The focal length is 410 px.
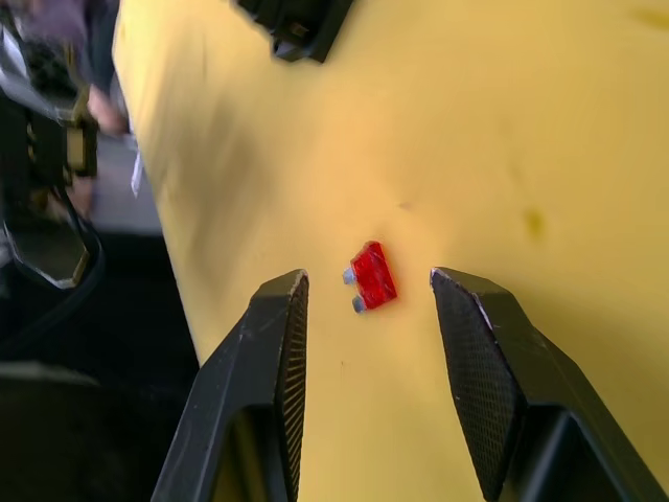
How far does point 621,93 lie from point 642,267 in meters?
0.03

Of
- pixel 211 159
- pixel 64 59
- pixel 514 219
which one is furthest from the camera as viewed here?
pixel 211 159

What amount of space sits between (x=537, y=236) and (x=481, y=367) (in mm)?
31

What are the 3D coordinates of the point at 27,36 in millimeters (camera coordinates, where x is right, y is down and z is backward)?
(-133, -90, -174)

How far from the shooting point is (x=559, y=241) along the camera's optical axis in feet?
0.26

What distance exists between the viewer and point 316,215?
0.15 m

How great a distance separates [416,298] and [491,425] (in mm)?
46

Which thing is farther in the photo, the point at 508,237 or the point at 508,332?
the point at 508,237

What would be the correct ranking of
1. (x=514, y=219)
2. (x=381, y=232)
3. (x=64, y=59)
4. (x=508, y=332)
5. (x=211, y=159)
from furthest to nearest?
(x=211, y=159), (x=64, y=59), (x=381, y=232), (x=514, y=219), (x=508, y=332)

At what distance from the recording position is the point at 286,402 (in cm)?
6.4

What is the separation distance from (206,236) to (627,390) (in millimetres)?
205

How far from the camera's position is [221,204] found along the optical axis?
216 millimetres

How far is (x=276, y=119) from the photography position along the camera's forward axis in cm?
17.4

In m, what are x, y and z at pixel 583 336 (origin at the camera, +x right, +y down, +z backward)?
(0.046, 0.017, -0.076)

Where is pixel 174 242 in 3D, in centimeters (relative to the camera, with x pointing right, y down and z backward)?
(-10.9, -0.3, -27.4)

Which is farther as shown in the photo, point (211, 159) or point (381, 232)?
point (211, 159)

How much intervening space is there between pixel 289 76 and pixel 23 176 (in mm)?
149

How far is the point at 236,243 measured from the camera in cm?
20.0

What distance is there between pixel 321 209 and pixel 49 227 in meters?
0.17

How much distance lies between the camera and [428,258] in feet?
0.35

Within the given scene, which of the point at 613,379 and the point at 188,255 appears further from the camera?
the point at 188,255

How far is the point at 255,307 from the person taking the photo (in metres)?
0.07

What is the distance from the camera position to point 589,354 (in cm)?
7.5
